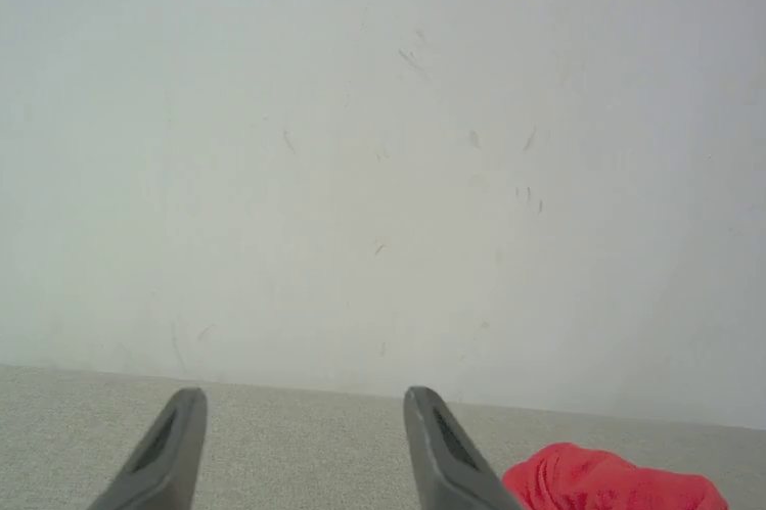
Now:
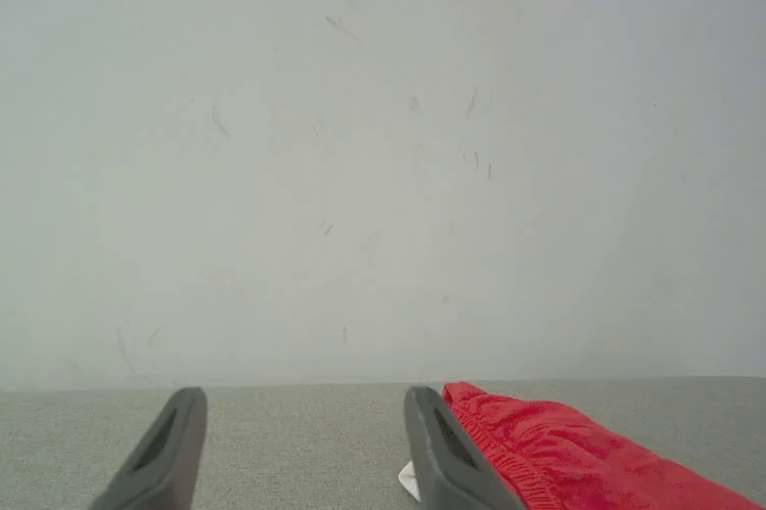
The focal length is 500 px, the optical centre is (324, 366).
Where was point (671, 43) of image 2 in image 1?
[730, 100]
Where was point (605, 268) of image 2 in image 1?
[646, 311]
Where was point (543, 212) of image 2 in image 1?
[589, 251]
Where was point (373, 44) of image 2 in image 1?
[441, 80]
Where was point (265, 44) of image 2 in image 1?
[340, 73]
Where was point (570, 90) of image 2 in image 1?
[626, 137]
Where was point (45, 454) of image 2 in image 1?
[106, 428]
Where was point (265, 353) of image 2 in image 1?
[306, 359]
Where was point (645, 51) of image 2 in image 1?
[704, 106]
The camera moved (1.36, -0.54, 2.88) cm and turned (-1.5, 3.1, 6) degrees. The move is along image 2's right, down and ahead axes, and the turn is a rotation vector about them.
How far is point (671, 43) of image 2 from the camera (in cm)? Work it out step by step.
Same point in image 1: (730, 100)
Lens distortion: too large to triangulate
Estimated depth ~ 52.9 cm
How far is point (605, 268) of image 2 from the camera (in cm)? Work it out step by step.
Same point in image 1: (646, 311)
Lens distortion: small
Without the rotation = (646, 311) rotated by (1.5, -3.1, -6) degrees = (602, 269)
Disparity in x = 602 - 605 = -3 px, too small to triangulate
Estimated depth ~ 64.1 cm
